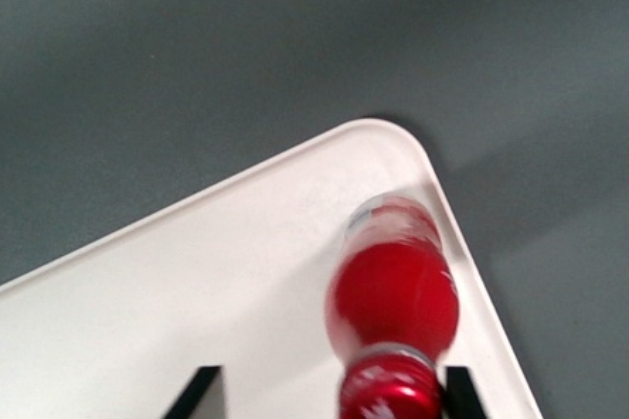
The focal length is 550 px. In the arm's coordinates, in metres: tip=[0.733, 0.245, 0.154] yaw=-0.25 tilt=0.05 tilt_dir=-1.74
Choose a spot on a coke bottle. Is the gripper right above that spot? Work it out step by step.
Coke bottle: pixel (393, 322)
Spot straight below the gripper: (331, 348)
Error right in the image ≈ 0.021 m
Error up in the image ≈ 0.012 m
Image right, in the arm's axes = (cos(yaw), sin(yaw)) = (cos(-0.25), sin(-0.25)) = (0.969, -0.247)
Image up, in the arm's axes = (-sin(yaw), cos(yaw)) = (0.247, 0.969)
Move = error right × image right + error up × image up = 0.021 × (0.969, -0.247) + 0.012 × (0.247, 0.969) = (0.023, 0.006) m
New position = tip + move = (0.733, 0.245) + (0.023, 0.006) = (0.756, 0.251) m
Length of the move = √(0.023² + 0.006²) = 0.024 m
Lined up (within 0.02 m)? 0.024 ≥ 0.02, so no
